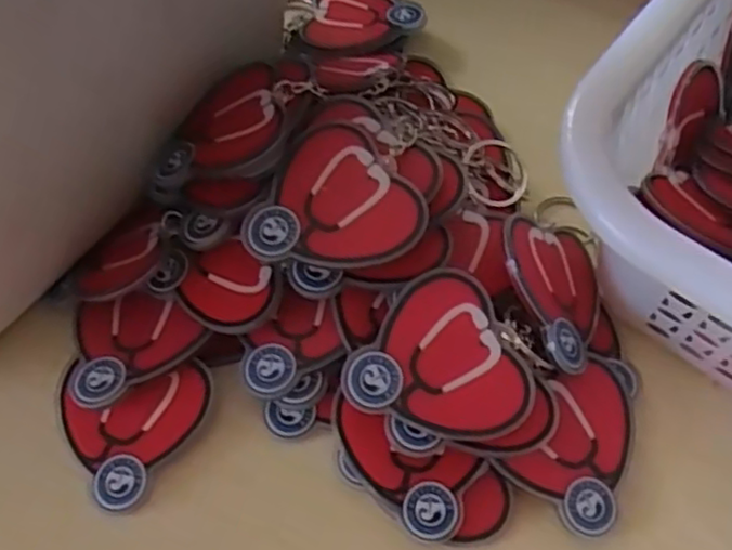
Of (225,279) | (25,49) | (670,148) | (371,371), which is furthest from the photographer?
(670,148)

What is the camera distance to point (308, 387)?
9.63 inches

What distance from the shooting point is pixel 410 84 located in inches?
12.09

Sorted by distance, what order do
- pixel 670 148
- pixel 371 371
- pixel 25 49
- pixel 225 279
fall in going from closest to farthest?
pixel 25 49 < pixel 371 371 < pixel 225 279 < pixel 670 148

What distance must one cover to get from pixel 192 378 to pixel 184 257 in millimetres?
42

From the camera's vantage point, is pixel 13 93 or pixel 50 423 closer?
pixel 13 93

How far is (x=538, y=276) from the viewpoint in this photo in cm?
24.0

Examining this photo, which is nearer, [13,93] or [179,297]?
[13,93]

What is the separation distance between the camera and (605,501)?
0.23 m

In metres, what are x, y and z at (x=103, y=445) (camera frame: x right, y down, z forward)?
(-0.085, 0.055, 0.242)

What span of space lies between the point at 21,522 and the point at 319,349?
0.11 meters

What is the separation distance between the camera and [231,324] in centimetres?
24.2

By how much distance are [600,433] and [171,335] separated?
0.473 ft

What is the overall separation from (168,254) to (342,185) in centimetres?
6.7

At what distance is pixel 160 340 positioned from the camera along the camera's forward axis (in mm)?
249

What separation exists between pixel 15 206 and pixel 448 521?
0.16 m

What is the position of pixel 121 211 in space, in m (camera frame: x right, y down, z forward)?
(-0.086, -0.022, 0.262)

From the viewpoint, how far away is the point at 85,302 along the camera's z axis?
0.26 m

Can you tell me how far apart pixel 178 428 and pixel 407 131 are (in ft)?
0.40

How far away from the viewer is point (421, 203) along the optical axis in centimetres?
23.4

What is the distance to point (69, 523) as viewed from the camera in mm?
231

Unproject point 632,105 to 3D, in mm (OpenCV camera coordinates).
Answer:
(84, -53, 235)

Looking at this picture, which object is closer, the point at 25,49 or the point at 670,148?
the point at 25,49
